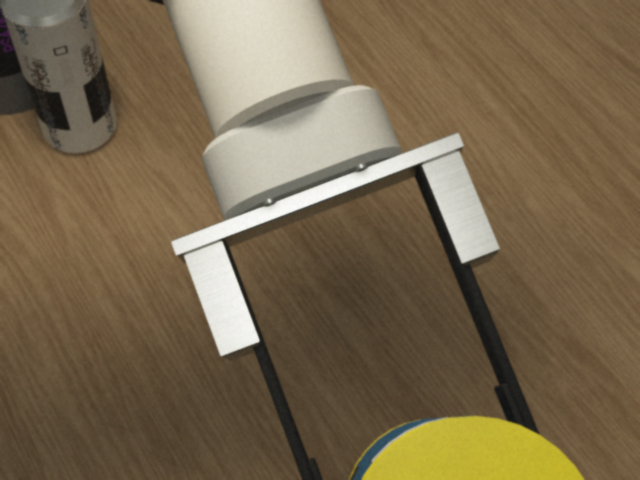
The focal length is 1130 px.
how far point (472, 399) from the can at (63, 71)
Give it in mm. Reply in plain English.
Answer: My estimate is 330 millimeters.
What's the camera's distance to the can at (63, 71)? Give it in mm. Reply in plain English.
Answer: About 722 millimeters.
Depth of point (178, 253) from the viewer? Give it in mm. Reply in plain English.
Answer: Roughly 393 millimeters.
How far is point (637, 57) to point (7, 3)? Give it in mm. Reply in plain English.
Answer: Around 456 millimeters, point to point.
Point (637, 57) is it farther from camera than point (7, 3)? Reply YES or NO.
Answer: YES
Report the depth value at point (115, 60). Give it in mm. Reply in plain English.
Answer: Approximately 844 millimeters.
